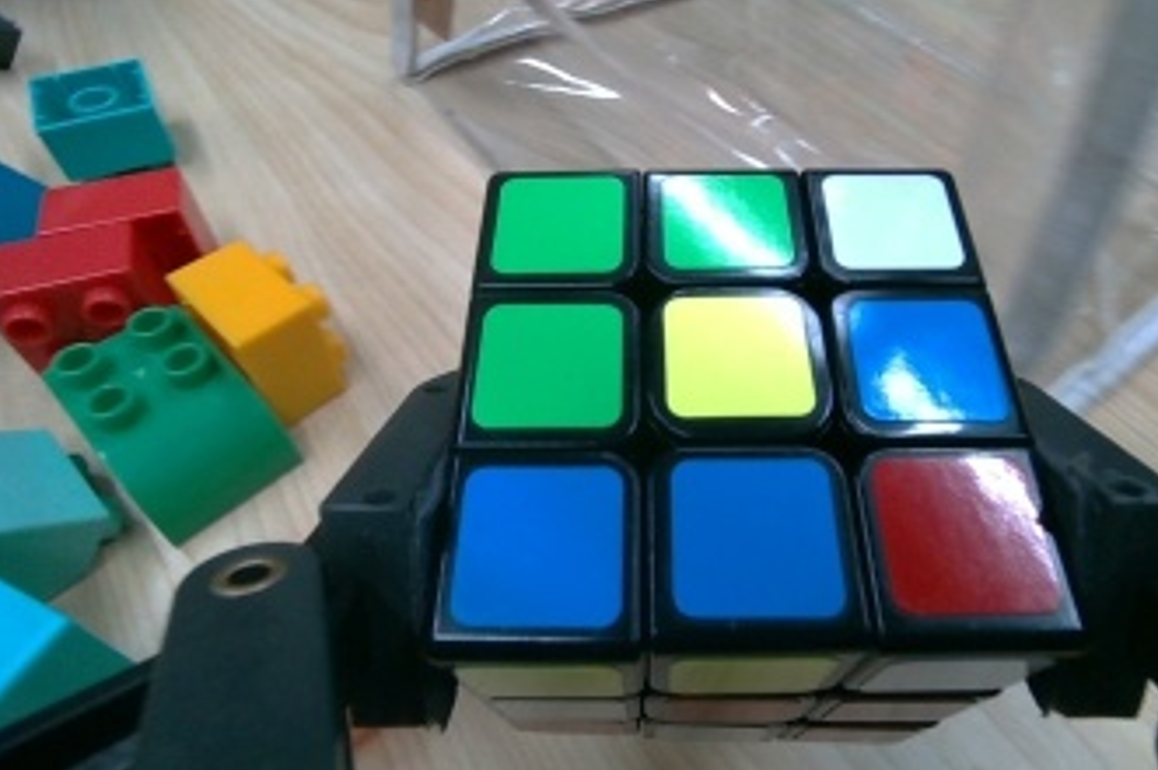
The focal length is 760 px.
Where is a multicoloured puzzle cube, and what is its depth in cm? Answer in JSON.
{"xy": [753, 565], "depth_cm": 6.8}
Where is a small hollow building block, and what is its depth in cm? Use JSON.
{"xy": [260, 313], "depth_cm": 16.7}
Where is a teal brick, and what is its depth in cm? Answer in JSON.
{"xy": [96, 113], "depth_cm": 23.0}
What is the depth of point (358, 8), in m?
0.320
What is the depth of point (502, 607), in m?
0.066
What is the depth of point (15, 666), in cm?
11.9
